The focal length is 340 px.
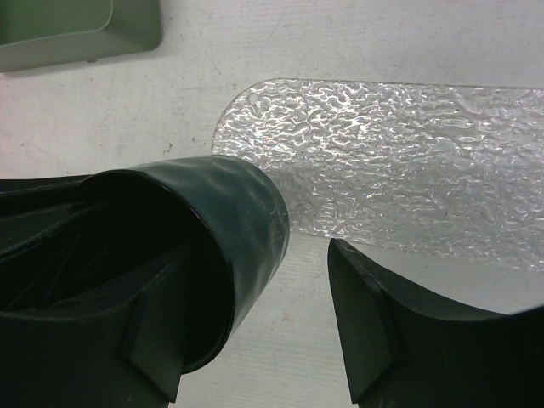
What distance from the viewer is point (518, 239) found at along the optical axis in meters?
0.222

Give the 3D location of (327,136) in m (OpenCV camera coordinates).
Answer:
(0.043, -0.050, 0.251)

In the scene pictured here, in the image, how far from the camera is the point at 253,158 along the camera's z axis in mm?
270

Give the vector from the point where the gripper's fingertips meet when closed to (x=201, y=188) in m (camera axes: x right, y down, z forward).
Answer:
(-0.024, -0.024, -0.019)

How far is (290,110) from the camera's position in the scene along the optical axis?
25.6 cm

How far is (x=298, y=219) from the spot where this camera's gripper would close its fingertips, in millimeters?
120

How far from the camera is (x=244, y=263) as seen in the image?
0.126m

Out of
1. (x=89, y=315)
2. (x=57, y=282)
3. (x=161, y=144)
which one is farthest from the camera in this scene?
(x=161, y=144)

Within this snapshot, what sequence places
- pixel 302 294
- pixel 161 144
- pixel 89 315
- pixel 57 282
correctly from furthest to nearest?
pixel 161 144, pixel 302 294, pixel 57 282, pixel 89 315

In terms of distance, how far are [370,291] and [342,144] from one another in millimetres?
176

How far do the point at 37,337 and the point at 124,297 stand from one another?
0.035 meters

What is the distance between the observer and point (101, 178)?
13.0 cm

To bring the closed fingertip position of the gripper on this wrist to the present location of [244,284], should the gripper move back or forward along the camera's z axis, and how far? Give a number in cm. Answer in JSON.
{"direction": "back", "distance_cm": 2.4}

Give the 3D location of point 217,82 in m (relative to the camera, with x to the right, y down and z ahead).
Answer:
(-0.043, -0.098, 0.272)

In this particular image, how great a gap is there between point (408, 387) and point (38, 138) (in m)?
0.393

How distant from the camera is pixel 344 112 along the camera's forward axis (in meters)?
0.245

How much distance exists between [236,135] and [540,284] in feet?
0.788

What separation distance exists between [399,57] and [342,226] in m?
0.126

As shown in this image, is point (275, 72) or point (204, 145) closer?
point (275, 72)

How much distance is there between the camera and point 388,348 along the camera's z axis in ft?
0.247

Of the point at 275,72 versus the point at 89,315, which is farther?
the point at 275,72

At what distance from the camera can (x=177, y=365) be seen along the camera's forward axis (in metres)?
0.111

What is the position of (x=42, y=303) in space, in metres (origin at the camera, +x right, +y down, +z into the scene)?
(-0.084, 0.037, 0.122)

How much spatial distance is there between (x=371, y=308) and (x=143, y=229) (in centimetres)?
12.4

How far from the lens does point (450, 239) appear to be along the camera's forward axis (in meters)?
0.235

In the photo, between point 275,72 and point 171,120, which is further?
point 171,120

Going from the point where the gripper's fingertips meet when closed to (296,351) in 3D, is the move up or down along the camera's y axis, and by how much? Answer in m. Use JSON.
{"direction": "down", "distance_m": 0.107}
